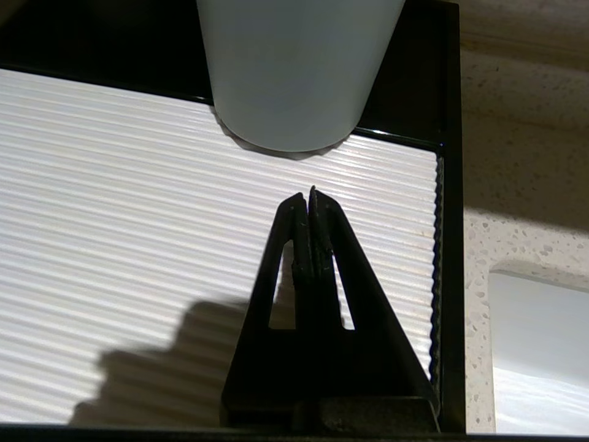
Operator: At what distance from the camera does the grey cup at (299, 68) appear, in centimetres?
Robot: That's 11.4 centimetres.
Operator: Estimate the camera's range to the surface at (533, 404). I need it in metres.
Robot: Estimated at 0.192 metres.
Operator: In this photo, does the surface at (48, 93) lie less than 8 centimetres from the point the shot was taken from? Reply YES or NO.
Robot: NO.
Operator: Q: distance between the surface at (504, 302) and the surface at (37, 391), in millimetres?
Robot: Around 213 millimetres.
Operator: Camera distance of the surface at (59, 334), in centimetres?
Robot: Somewhere near 11.1 centimetres.
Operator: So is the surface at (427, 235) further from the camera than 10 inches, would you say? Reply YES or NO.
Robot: NO.
